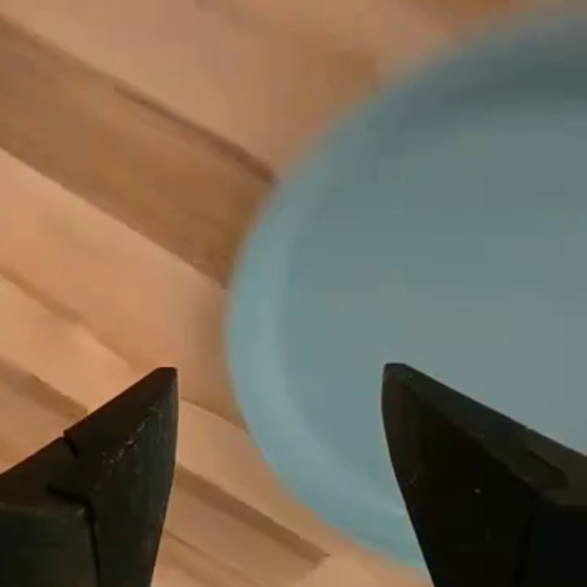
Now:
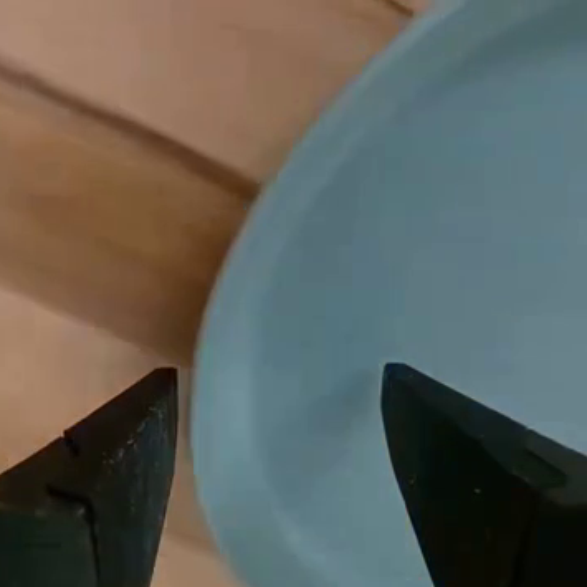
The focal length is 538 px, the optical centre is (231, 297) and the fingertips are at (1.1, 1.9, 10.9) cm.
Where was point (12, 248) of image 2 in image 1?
[143, 208]
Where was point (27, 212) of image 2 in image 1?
[153, 186]
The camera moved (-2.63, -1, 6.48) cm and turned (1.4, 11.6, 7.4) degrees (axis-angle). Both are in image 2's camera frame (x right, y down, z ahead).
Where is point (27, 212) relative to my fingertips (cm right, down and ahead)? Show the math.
Same point in image 1: (153, 186)
Lens distortion: small
With the camera's turn undone = (153, 186) rotated by (-1.4, -11.6, -7.4) degrees = (24, 213)
Shift in x = 24 - 27 = -3 px, too small to triangulate
Estimated depth ≈ 11.2 cm
Right of the camera = (x - centre x) × depth / focal length = (27 - 231) × 11.2 / 538 = -4.2 cm
Down from the camera = (y - centre y) × depth / focal length = (212 - 297) × 11.2 / 538 = -1.8 cm
Offset = (right, down, depth) - fingertips = (-4.2, -1.8, 11.2) - (1.1, 1.9, 10.9) = (-5.3, -3.7, 0.3) cm
If I closed now, would that point be between the fingertips? no
